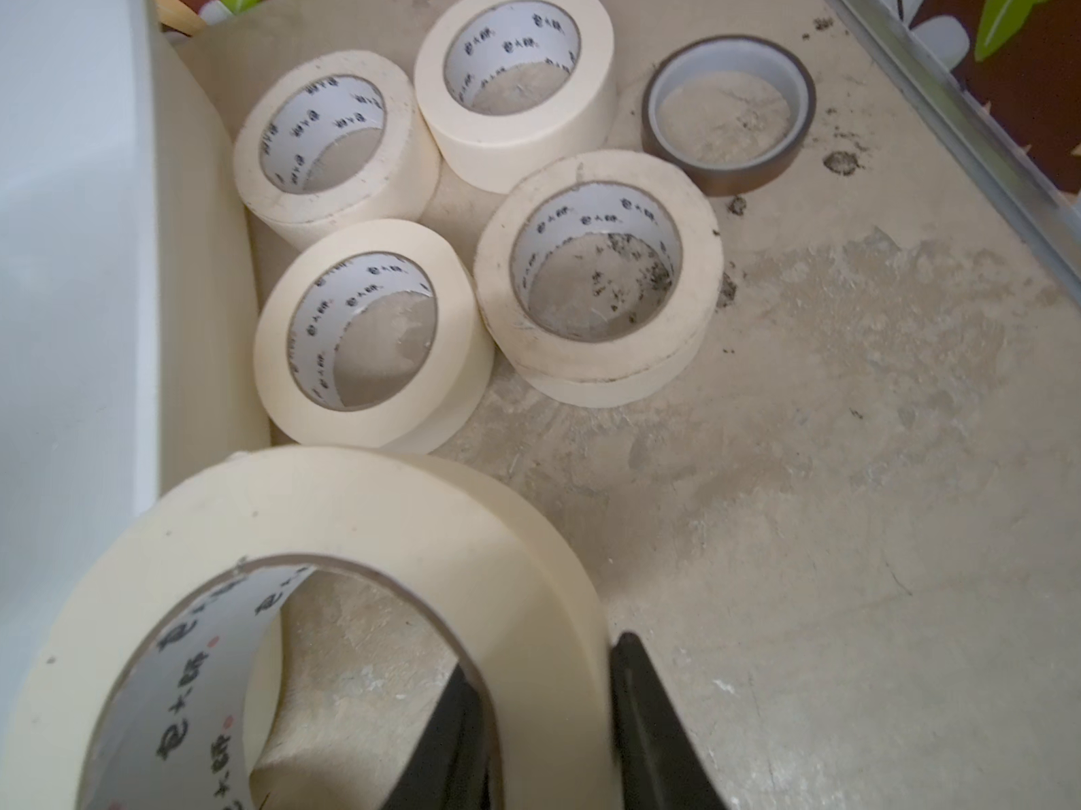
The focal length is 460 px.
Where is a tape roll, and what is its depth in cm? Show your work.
Position in the image: (496, 32)
Endpoints: (416, 93), (616, 93)
Size in pixels = 616 − 416 = 200 px
True size ≈ 11.4 cm
Distance from the camera = focal length × true size / size in pixels = 460 × 11.4 / 200 = 26.2 cm
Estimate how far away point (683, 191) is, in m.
0.218
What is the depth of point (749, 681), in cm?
19.2
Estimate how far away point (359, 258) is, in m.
0.239
